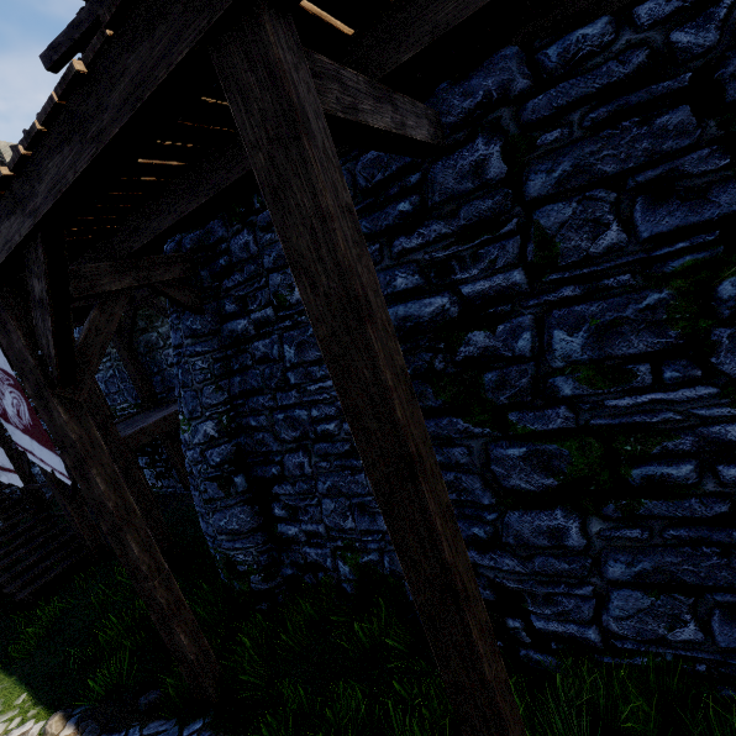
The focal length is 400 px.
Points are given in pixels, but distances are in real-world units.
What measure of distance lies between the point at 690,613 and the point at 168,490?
14664mm

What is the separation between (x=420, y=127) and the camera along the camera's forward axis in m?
3.21

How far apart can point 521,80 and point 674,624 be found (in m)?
4.80

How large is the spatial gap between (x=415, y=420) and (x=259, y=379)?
3879mm

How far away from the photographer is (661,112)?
2.94m

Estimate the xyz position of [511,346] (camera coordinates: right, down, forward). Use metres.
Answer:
(1.34, -0.20, 3.73)

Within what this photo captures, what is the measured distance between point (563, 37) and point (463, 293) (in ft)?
6.81

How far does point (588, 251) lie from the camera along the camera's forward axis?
10.9 ft

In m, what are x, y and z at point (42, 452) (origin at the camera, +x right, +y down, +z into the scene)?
(-4.77, 1.24, 5.66)

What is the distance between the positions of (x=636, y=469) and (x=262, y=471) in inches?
181

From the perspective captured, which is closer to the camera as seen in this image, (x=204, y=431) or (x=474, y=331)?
(x=474, y=331)

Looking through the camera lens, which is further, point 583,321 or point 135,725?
point 135,725

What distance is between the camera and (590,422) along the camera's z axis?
3.51m

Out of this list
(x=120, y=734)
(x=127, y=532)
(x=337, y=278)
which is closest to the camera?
(x=337, y=278)

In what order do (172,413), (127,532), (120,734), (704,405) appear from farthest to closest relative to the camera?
(172,413), (120,734), (127,532), (704,405)

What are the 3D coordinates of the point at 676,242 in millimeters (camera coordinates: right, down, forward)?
(2313, -939, 3037)

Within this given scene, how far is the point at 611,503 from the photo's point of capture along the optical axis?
351 cm

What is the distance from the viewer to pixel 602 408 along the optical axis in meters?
3.47

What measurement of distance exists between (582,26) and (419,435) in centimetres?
345

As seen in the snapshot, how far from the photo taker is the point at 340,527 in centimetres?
529

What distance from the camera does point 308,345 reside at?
5.07 metres

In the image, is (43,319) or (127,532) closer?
(43,319)

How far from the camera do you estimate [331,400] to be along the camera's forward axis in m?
5.02
